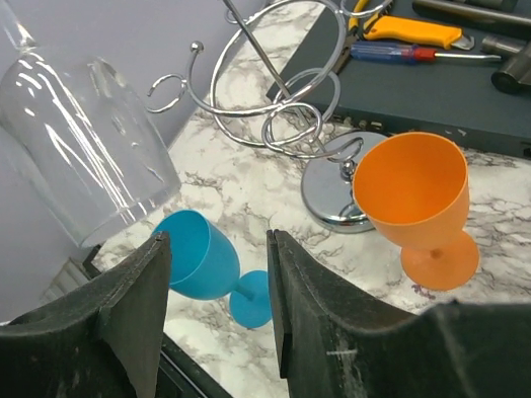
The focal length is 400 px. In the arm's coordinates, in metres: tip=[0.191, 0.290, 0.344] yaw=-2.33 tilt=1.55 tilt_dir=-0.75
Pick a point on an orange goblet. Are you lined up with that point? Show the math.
Orange goblet: at (409, 181)
Spot straight below the gripper: (410, 395)
Error right in the picture ≈ 0.065 m
Error up in the picture ≈ 0.148 m
Picture right, in the arm's axes = (cos(yaw), sin(yaw)) = (cos(-2.33), sin(-2.33)) = (-0.688, -0.725)
Picture up, in the arm's axes = (-sin(yaw), cos(yaw)) = (0.725, -0.688)
Move = error right × picture right + error up × picture up = 0.065 × (-0.688, -0.725) + 0.148 × (0.725, -0.688) = (0.063, -0.149) m
New position = tip + move = (0.191, 0.290) + (0.063, -0.149) = (0.254, 0.141) m
Distance to move = √(0.063² + (-0.149)²) = 0.162 m
Lined up (within 0.02 m)? 0.162 ≥ 0.02, so no
